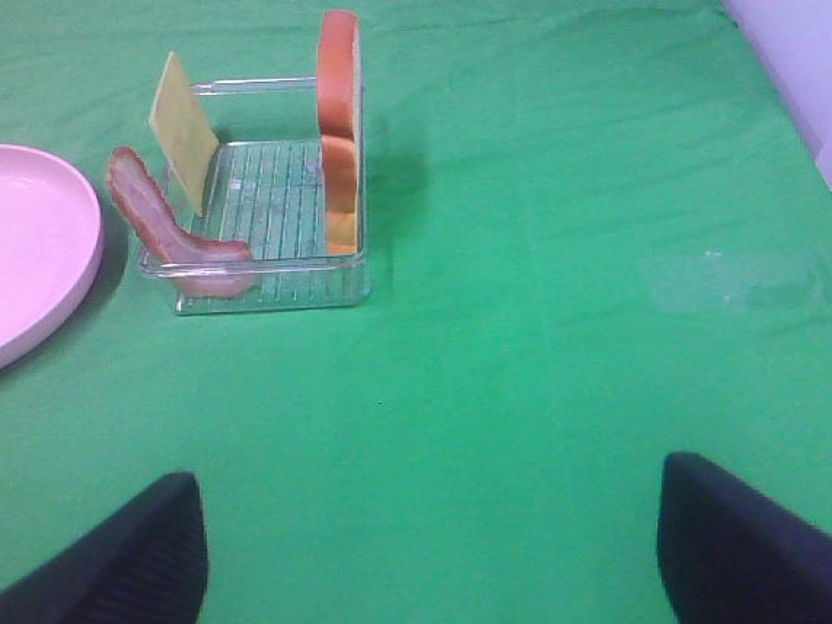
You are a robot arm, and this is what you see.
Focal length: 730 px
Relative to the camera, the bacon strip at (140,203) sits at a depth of forty-three centimetres.
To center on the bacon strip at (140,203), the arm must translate left.
